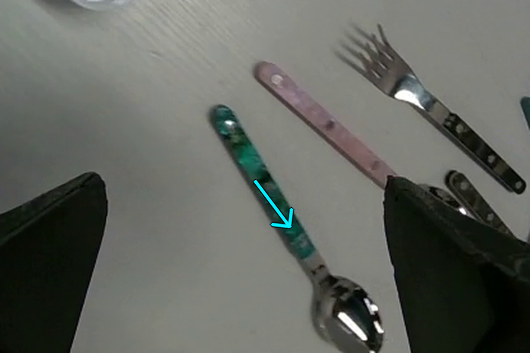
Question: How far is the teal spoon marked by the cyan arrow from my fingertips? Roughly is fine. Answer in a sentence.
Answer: The Euclidean distance from the gripper fingertips to the teal spoon marked by the cyan arrow is 168mm.

